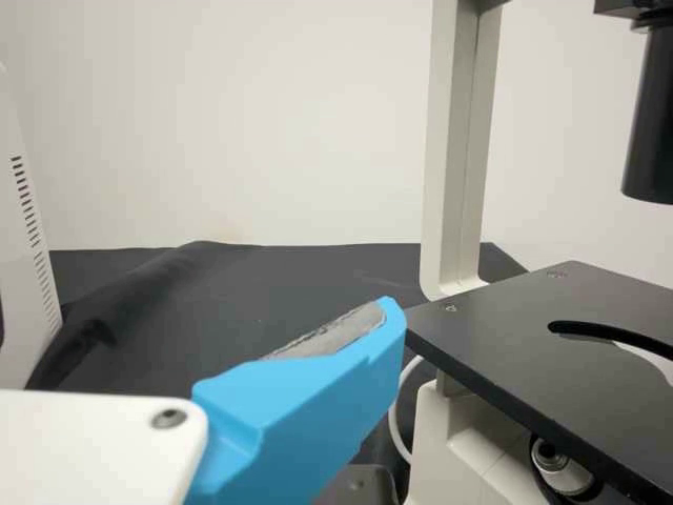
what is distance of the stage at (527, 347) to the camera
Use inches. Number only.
9.3

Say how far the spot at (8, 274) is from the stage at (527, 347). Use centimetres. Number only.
49.4

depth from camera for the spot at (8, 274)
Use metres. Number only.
0.473

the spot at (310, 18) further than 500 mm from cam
yep

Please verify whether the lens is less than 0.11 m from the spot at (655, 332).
nope

